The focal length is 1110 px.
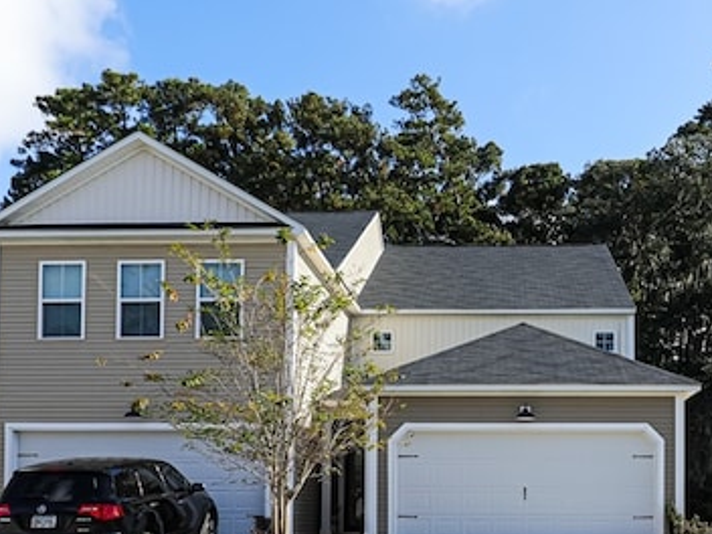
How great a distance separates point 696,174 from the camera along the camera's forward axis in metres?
35.6

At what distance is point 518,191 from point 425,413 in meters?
28.2

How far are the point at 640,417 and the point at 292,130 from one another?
97.9ft

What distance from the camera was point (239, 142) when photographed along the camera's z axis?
47.1 m

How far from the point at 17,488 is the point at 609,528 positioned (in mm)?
9811

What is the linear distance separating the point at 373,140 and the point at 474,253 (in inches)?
681

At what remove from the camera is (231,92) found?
47232 millimetres

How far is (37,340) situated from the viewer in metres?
20.6

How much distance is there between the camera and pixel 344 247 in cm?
2547

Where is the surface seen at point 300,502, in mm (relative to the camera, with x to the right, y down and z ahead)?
(-1040, 4438, 20924)

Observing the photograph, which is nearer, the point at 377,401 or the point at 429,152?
the point at 377,401

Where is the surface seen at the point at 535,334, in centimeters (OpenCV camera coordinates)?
(345, 131, 2114)

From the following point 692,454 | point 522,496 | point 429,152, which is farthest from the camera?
point 429,152

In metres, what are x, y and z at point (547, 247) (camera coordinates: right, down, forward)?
(5.10, -0.52, 29.29)

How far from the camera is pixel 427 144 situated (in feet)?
154

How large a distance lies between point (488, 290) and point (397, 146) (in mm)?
19452

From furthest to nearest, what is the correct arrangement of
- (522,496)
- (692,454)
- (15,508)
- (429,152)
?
(429,152), (692,454), (522,496), (15,508)

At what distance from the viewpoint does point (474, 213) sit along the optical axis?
151ft

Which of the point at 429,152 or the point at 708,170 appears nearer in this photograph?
the point at 708,170

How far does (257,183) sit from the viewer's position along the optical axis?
4465cm

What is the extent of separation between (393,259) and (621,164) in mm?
12748

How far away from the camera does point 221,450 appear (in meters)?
16.7

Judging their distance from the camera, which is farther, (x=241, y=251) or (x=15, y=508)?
(x=241, y=251)
